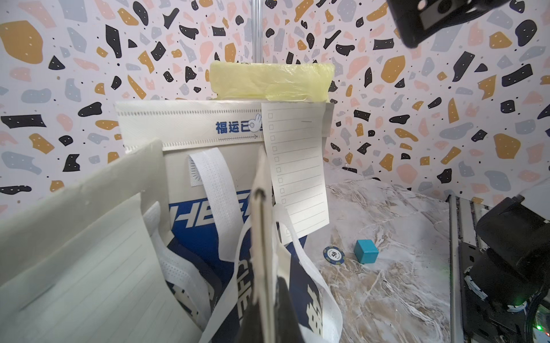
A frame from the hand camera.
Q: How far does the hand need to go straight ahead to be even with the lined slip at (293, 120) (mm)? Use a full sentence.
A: In the pointing direction, the distance still to close between the jaws and the lined slip at (293, 120) is 133 mm.
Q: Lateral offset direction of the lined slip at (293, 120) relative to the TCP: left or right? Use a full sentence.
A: Measured against the claw, the lined slip at (293, 120) lies right.
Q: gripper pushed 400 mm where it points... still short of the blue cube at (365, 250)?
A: No.
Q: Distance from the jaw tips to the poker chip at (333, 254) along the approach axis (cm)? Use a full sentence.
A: In the gripper's forward direction, the gap from the tips to the poker chip at (333, 254) measures 20.9 cm.
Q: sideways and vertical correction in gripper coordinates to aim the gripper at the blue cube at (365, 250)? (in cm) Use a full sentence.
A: To center the blue cube at (365, 250) on the tool axis, the gripper moves 17.0 cm to the right and 18.0 cm down.
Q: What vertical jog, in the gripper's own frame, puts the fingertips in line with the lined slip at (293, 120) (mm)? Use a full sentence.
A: In the gripper frame, the vertical correction needed to align with the lined slip at (293, 120) is 49 mm up.
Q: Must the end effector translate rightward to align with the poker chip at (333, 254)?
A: Yes.
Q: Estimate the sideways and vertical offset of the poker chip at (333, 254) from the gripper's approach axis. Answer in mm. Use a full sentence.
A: To line the gripper up with the poker chip at (333, 254) in its own frame, it should move 119 mm to the right and 204 mm down.
